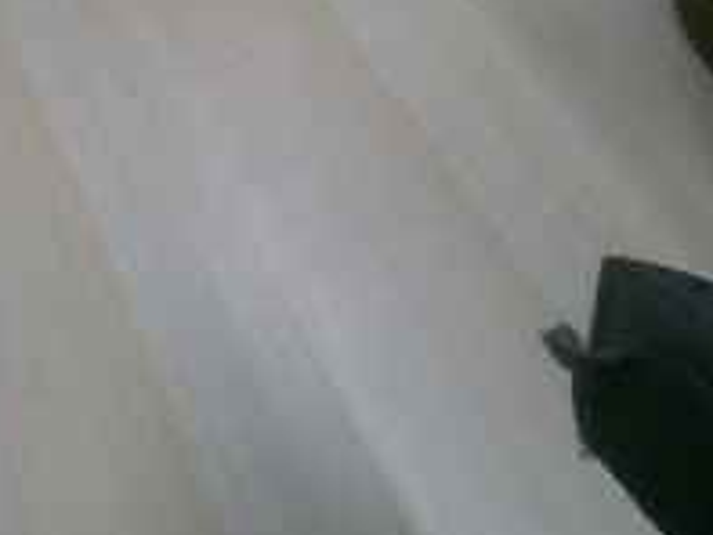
The distance from the camera to the spot at pixel 588,164 is 0.196 m.
The distance between the lens and the spot at pixel 244,131 is 0.187 m.
Measured in 3D, the distance from the spot at pixel 711,204 to the spot at pixel 588,164 is 0.027 m.
The spot at pixel 631,121 appears at a camera distance of 0.204 m.
When the spot at pixel 711,204 and the spot at pixel 693,406 are compared by distance to the camera, the closer is the spot at pixel 693,406.
In camera coordinates, the spot at pixel 399,301 has a depth of 0.170 m.
The camera is separated from the spot at pixel 446,211 by 0.183 m.
